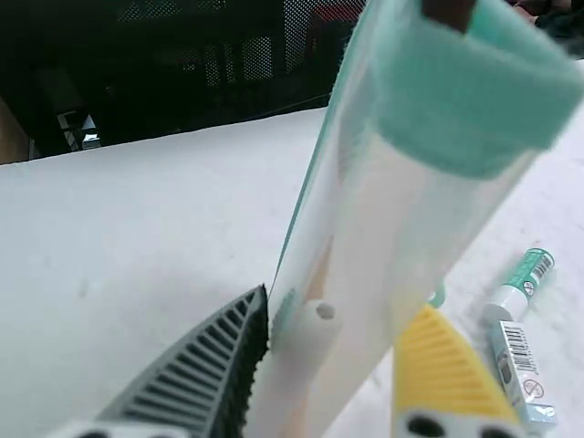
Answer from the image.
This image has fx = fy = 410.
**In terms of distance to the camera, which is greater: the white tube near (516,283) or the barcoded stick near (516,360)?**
the white tube

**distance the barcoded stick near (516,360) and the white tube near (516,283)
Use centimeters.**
~6.1cm

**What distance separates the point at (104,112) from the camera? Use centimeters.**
~62.5cm

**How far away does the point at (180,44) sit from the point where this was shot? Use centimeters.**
~57.0cm

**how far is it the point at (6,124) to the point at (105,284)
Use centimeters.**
~118.2cm

